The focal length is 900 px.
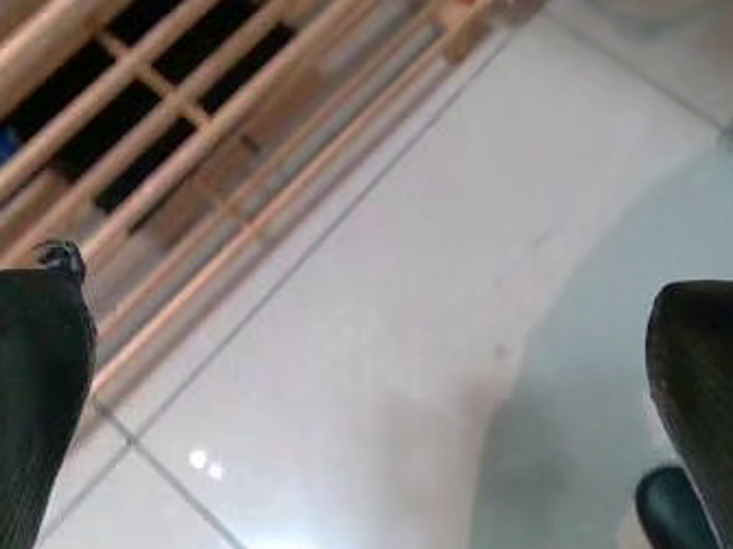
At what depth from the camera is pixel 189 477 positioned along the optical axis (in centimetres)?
73.8

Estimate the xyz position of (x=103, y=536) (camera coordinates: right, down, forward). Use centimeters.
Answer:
(-21.7, 21.6, 72.8)

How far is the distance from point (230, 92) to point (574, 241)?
32.7 cm

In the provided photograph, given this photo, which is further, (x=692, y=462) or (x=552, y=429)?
(x=552, y=429)

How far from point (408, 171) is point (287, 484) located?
11.44 inches

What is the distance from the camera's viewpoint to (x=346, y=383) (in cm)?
75.6

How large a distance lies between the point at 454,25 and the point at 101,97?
17.09 inches

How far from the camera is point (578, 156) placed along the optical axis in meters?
0.807

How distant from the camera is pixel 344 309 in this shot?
2.528ft

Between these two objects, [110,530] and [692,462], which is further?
[110,530]

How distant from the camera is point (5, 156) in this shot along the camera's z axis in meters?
0.571

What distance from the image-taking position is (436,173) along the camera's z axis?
80.0 centimetres

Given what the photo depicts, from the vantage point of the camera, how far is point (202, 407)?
75.1cm

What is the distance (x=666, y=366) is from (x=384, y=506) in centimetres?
65.7

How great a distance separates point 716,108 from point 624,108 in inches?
3.32

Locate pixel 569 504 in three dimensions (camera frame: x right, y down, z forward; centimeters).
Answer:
(16.1, 18.3, 73.4)

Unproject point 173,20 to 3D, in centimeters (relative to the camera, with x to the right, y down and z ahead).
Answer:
(-11.2, -14.7, 50.1)

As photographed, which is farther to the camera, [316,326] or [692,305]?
[316,326]

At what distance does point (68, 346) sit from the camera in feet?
0.291

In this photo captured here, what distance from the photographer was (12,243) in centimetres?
65.5

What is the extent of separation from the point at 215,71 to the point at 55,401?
0.506 metres
